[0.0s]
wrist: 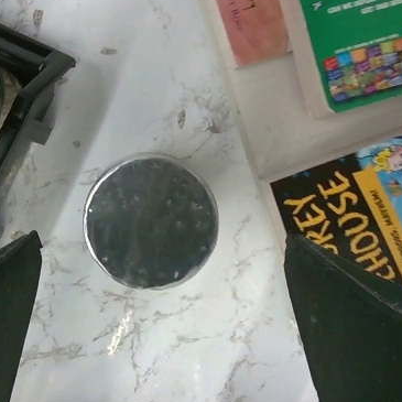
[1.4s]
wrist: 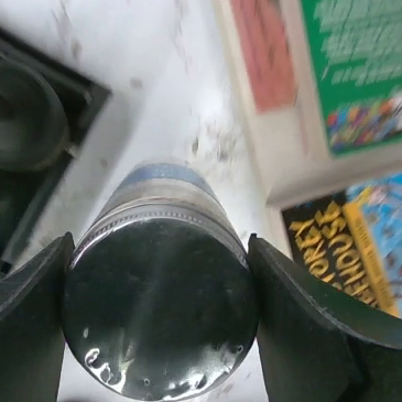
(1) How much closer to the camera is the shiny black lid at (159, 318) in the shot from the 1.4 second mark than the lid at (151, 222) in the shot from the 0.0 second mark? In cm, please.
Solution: 6.1 centimetres
